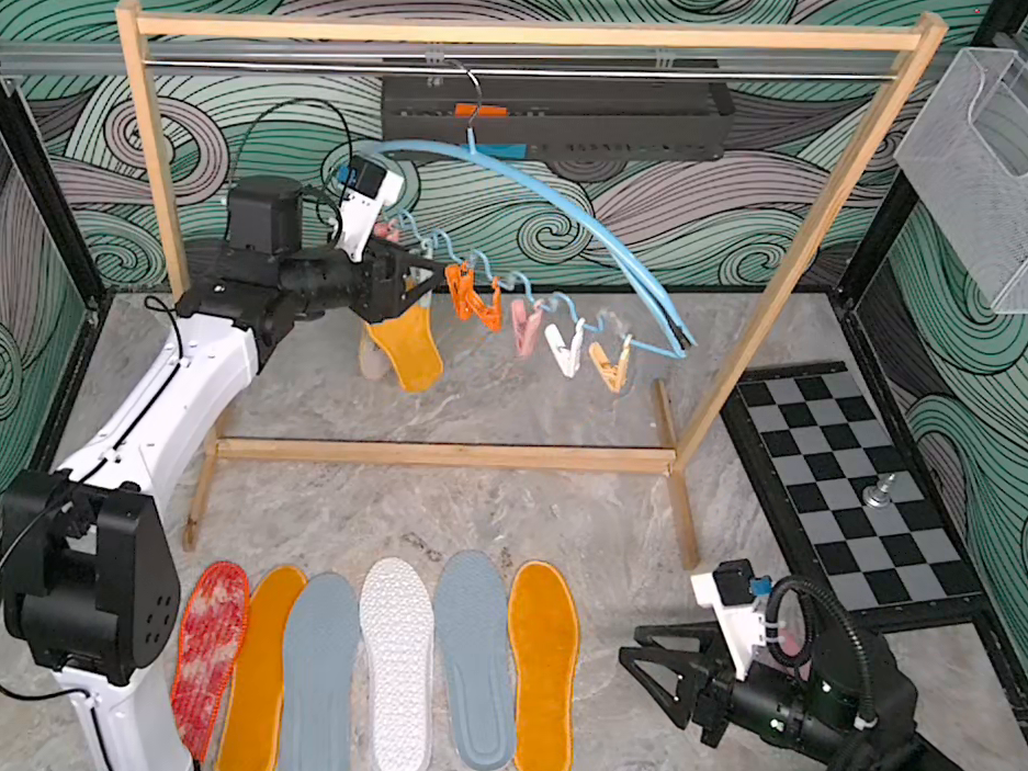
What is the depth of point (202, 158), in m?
1.107
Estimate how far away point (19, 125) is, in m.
1.033
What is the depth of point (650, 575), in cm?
94.1
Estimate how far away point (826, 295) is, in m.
1.243
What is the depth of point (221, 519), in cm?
99.0
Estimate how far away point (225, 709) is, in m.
0.839
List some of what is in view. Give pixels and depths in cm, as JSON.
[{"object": "beige insole", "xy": [374, 361], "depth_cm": 99.5}, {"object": "white insole", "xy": [397, 619], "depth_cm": 89.7}, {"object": "red patterned insole", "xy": [214, 609], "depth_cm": 90.6}, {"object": "wooden clothes rack", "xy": [678, 465], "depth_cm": 100.4}, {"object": "black white chessboard", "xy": [860, 518], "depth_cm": 94.1}, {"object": "pink microphone", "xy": [787, 633], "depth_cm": 66.8}]
